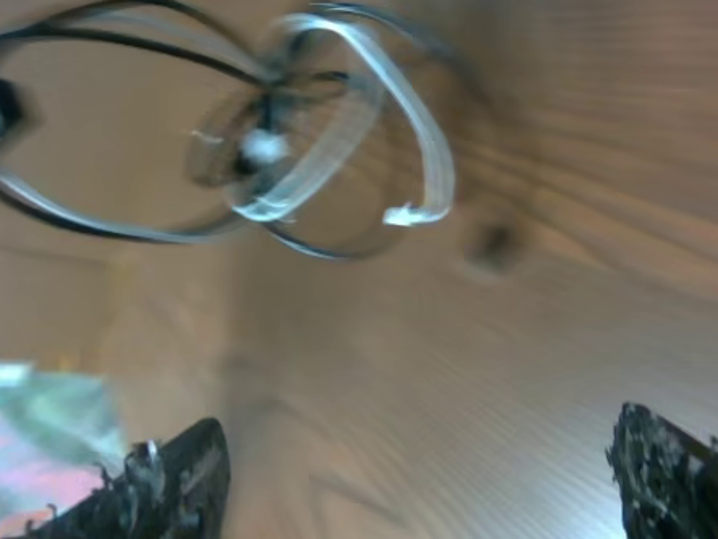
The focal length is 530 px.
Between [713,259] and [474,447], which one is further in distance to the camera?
[474,447]

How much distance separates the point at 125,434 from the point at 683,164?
797mm

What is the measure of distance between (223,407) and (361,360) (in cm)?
22.7

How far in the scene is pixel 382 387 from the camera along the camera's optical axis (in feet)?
1.153

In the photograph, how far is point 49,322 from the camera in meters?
0.953

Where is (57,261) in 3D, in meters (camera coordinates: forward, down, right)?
(0.929, -0.013, -0.505)

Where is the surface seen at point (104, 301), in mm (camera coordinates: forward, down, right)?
(987, 59, -456)

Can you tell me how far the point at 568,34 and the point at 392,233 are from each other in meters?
0.166

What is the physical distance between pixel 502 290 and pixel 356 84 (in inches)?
9.52

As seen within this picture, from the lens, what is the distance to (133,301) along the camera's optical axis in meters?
0.864

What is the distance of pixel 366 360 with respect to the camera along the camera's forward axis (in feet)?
1.212

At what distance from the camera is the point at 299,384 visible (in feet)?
1.427

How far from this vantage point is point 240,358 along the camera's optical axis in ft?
1.742

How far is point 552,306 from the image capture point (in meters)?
0.256

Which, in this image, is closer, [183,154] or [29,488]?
[183,154]

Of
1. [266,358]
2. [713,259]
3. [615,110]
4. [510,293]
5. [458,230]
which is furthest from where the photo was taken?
[266,358]

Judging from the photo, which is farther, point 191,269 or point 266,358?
point 191,269

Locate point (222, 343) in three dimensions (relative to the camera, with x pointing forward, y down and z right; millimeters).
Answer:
(568, 79, -142)

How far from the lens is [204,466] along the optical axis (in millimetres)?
89

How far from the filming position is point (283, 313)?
47.4 centimetres

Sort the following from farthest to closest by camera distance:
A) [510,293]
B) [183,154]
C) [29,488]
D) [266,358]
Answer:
[29,488]
[183,154]
[266,358]
[510,293]

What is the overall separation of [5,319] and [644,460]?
1048mm

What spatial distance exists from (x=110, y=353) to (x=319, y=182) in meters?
0.635
